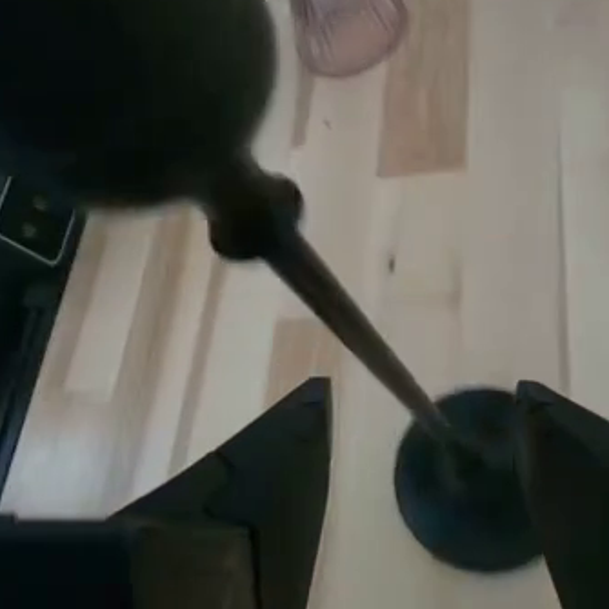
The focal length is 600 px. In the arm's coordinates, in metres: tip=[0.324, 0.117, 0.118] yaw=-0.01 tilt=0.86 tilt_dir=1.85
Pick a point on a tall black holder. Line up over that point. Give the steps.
Tall black holder: at (459, 484)
Going straight down, the gripper lands at: (425, 404)
Gap right in the image ≈ -0.016 m, ignoring height (the point only appears right of the landing spot because of the viewpoint)
Gap up in the image ≈ 0.005 m, ignoring height (the point only appears below the landing spot because of the viewpoint)
Image right, in the arm's axes = (cos(yaw), sin(yaw)) = (cos(-0.01), sin(-0.01)) = (1.000, -0.010)
Image up, in the arm's axes = (-sin(yaw), cos(yaw)) = (0.010, 1.000)
Move = gap right * image right + gap up * image up = -0.016 * (1.000, -0.010) + 0.005 * (0.010, 1.000) = (-0.016, 0.005) m
Goal = tip + move = (0.324, 0.117) + (-0.016, 0.005) = (0.308, 0.122) m
Length of the move = sqrt((-0.016)^2 + 0.005^2) = 0.017 m
Lined up already (within 0.02 m)? 0.017 < 0.02, so yes
